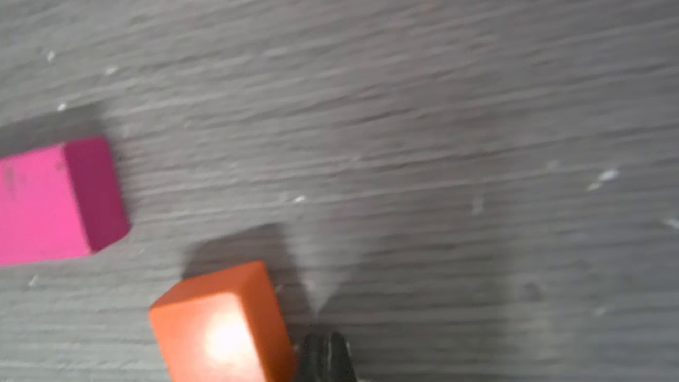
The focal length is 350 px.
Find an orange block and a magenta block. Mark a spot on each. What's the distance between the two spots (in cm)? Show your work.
Orange block: pixel (215, 319), depth ~ 8.5 cm
Magenta block: pixel (29, 207), depth ~ 9.5 cm
Difference across the image ~ 5.9 cm
Depth difference = 9.5 - 8.5 = 1.0 cm
Straight-line distance = sqrt(difference across the image**2 + depth difference**2) = sqrt(5.9**2 + 1.0**2) = 6.0 cm
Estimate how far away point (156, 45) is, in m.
0.096
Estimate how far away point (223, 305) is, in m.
0.084
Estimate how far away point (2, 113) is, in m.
0.113
